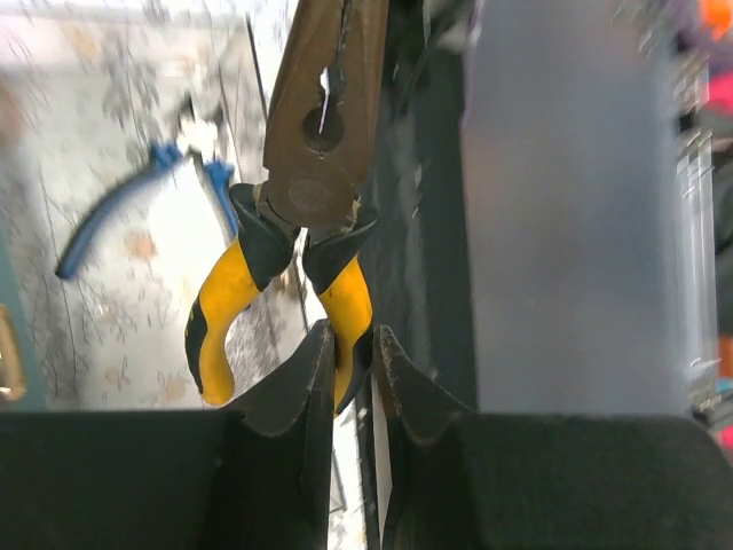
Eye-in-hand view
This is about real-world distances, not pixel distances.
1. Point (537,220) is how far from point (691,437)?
I get 49.2 cm.
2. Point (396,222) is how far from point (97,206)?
I get 23.4 cm.
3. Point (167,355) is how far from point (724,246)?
I get 86.4 cm.
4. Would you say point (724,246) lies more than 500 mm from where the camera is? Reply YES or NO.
YES
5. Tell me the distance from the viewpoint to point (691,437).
Around 3.2 cm.
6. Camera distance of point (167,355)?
Roughly 31.8 cm from the viewpoint.
